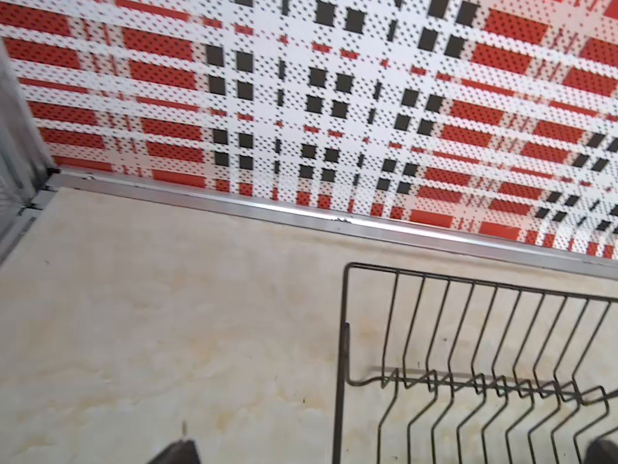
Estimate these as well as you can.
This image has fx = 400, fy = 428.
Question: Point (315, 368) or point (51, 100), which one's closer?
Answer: Point (315, 368).

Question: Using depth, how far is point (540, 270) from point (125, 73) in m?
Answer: 0.580 m.

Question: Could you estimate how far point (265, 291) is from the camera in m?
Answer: 0.480 m.

